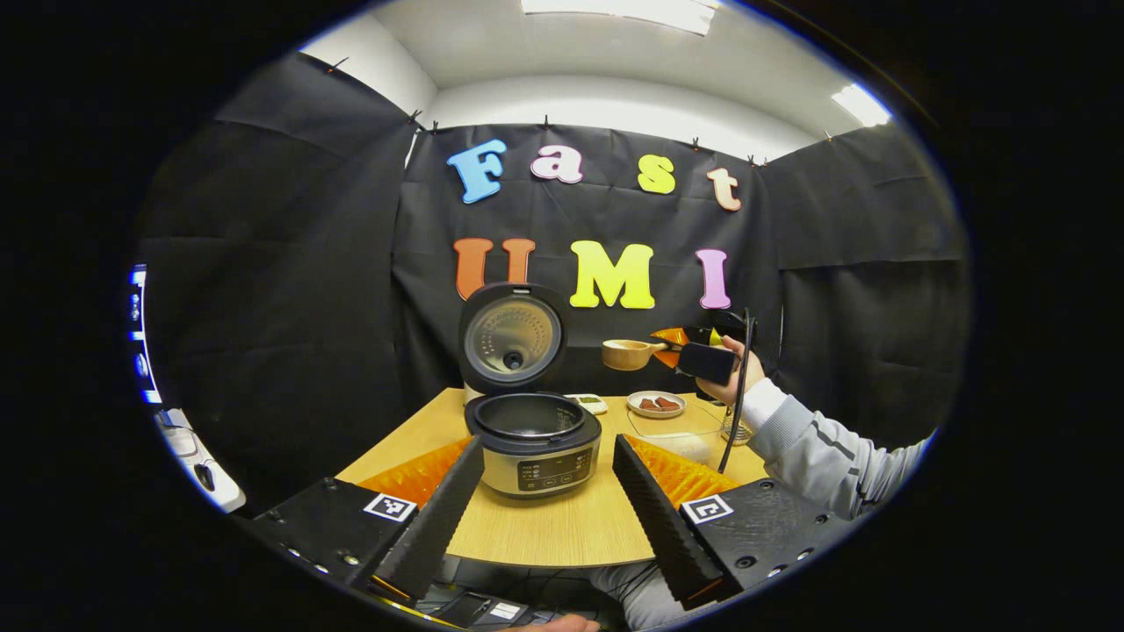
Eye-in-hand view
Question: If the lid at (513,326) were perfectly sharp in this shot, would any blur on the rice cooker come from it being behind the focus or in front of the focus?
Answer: in front of the focus

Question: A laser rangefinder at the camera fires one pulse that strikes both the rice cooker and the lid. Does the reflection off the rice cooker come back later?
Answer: no

